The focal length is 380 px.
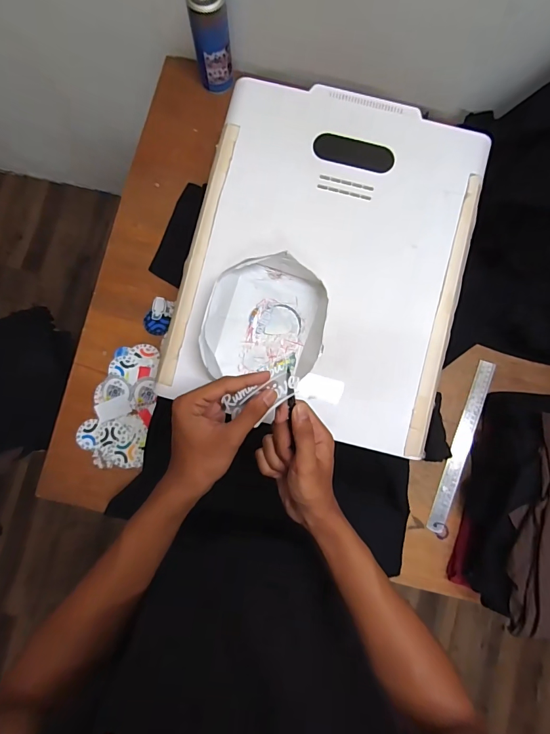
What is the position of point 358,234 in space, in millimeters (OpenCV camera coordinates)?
(122, -195, 560)

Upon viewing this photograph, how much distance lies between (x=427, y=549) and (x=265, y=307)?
0.537m

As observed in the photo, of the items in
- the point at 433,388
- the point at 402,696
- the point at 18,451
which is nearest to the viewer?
the point at 402,696

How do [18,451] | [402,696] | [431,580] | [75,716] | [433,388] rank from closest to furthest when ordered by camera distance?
[75,716], [402,696], [433,388], [431,580], [18,451]

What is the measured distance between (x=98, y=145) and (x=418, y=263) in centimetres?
163.7

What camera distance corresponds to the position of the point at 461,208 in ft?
1.847

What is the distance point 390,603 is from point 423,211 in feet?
1.683

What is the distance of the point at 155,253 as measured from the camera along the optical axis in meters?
0.725

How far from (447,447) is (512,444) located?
0.113 m

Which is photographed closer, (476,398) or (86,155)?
(476,398)

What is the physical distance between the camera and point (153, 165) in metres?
0.744

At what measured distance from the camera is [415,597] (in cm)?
136.8

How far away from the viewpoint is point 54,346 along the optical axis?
96.0 cm

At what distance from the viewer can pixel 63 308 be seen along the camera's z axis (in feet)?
5.001

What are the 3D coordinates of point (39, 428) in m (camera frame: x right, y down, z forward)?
(-0.574, 0.150, 0.928)

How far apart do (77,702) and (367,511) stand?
467 mm

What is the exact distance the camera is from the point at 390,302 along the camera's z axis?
1.826ft

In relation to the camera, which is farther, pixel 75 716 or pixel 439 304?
pixel 439 304

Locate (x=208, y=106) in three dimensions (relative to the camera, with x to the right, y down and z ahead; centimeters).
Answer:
(-13.5, -52.7, 77.0)

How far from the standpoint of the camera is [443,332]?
555 mm

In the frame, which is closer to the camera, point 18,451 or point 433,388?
point 433,388

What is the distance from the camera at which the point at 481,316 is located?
2.231 feet

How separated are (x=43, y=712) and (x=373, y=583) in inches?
11.89
